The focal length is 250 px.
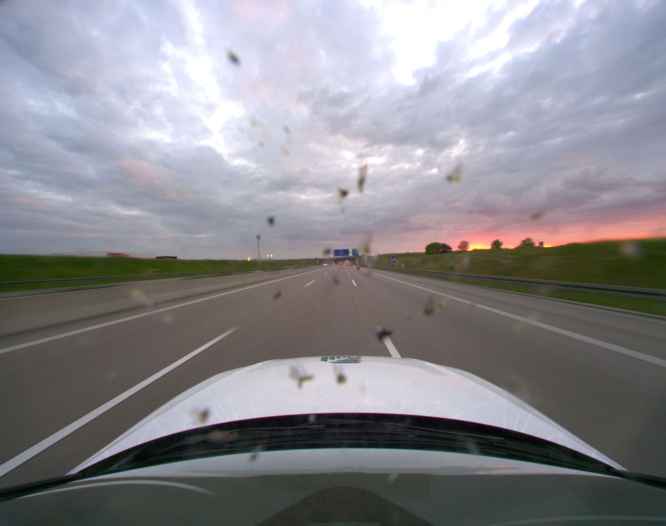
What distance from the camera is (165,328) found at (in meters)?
6.03

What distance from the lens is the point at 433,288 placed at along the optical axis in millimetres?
14585

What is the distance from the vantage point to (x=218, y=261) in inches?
2563

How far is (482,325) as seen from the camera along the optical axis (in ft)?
19.3

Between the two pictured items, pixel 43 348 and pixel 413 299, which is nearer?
pixel 43 348

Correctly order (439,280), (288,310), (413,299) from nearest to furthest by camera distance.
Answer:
(288,310), (413,299), (439,280)

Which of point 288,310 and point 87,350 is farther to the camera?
point 288,310

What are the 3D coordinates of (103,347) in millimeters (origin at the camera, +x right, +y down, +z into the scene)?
(-4349, 1585, 4628)

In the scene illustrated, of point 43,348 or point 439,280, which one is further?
point 439,280

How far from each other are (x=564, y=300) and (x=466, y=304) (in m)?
3.87

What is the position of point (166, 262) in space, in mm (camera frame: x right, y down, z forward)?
(-30860, 186, 44984)

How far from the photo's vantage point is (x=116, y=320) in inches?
275

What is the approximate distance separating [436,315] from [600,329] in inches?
132

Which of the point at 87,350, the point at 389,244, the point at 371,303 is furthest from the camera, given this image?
the point at 389,244

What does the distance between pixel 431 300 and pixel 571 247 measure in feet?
39.1

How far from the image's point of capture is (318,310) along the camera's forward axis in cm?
802

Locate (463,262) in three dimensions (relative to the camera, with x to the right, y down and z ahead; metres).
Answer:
(13.27, 0.14, 26.18)

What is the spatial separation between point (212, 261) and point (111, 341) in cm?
6298

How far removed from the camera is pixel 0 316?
217 inches

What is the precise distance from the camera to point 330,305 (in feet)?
29.0

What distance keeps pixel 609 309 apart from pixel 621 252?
720 cm

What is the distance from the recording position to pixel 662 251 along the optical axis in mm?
10322

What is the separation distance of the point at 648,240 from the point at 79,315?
72.5 ft
